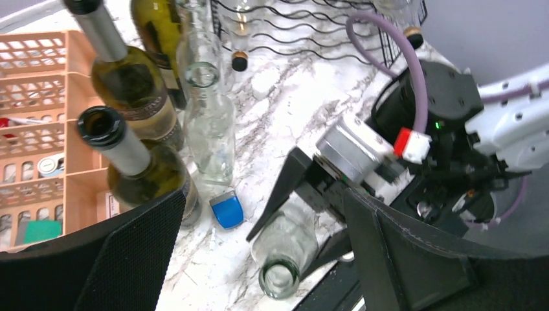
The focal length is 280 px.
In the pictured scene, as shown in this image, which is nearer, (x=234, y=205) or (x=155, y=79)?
(x=155, y=79)

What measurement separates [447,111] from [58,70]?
0.604m

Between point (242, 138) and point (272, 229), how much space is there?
10.41 inches

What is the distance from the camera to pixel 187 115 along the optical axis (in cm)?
29.3

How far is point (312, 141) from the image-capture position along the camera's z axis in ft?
1.722

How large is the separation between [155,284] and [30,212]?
435 mm

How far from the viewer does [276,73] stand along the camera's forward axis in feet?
1.863

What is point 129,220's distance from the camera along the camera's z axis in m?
0.096

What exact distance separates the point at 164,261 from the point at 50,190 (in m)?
0.381

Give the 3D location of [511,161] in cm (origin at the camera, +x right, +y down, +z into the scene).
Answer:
(30.6, 0.4, 36.2)

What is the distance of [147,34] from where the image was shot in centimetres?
35.3

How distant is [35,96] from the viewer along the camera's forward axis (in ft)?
1.446

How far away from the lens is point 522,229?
51.5 cm

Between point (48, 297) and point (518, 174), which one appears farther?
point (518, 174)

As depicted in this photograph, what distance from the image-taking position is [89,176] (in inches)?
14.70

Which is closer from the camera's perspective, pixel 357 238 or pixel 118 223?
pixel 118 223

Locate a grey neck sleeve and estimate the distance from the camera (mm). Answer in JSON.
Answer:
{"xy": [109, 37], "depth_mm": 252}

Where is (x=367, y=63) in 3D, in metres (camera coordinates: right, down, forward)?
(0.193, -0.203, 0.598)
